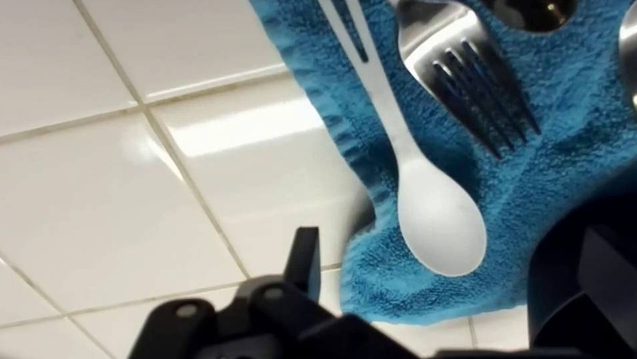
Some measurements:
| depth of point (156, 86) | 7 in |
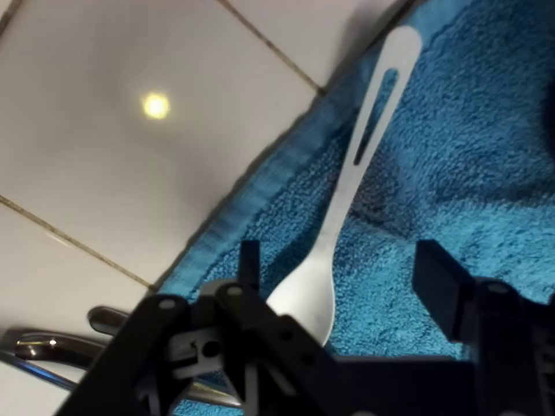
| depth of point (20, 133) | 6 in |
